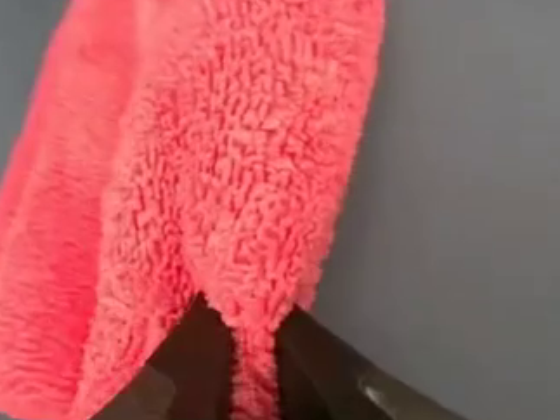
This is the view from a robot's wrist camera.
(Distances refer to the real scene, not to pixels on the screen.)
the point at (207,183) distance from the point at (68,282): 4.0 centimetres.
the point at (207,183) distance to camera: 10.0 centimetres.
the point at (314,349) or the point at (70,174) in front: The point at (314,349).
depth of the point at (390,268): 12.5 centimetres.
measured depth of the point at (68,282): 11.4 centimetres.
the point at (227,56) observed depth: 10.4 centimetres.
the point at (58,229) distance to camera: 11.6 centimetres.
